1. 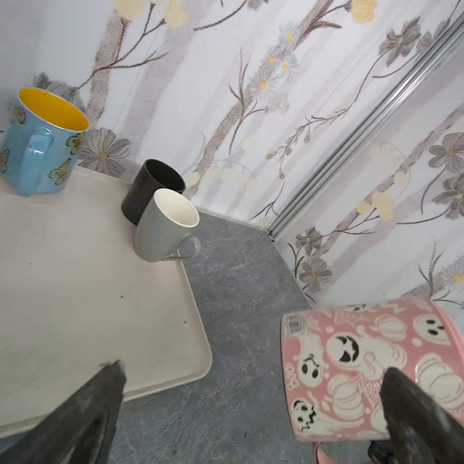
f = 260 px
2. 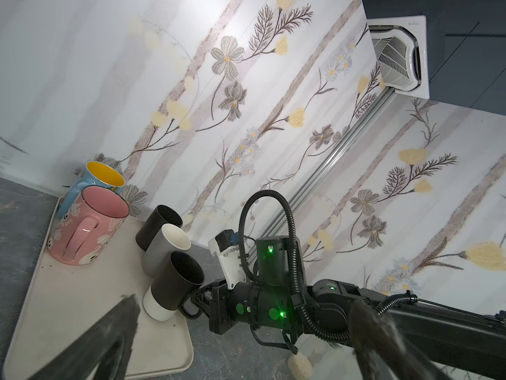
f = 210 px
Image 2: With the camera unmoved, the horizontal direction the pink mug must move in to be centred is right.
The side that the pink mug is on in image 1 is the right.
